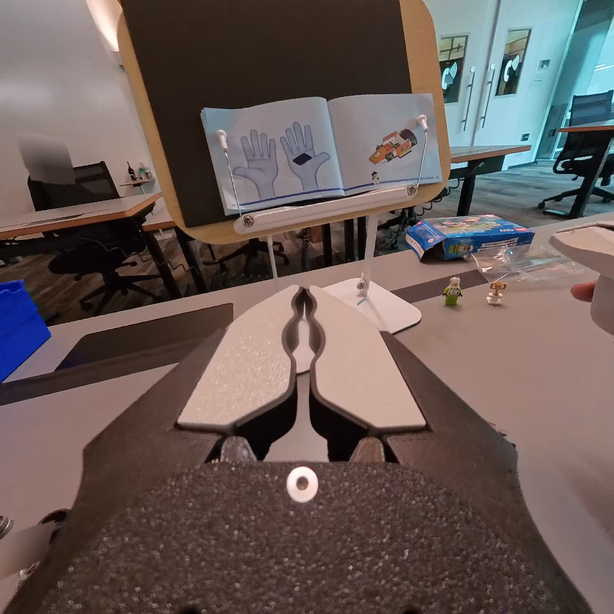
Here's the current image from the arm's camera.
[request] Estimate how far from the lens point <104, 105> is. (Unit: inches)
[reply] The distance between the lens and point <104, 105> is 128.3 inches.
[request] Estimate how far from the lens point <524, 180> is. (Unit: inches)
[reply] The distance between the lens and point <524, 180> is 161.0 inches.
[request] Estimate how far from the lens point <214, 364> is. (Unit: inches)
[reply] The distance between the lens and point <214, 364> is 3.1 inches.
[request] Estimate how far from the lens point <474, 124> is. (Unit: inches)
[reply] The distance between the lens and point <474, 124> is 173.3 inches.
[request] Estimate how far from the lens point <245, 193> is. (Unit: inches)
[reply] The distance between the lens and point <245, 193> is 10.6 inches.
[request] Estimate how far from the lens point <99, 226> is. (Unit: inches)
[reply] The distance between the lens and point <99, 226> is 56.1 inches.
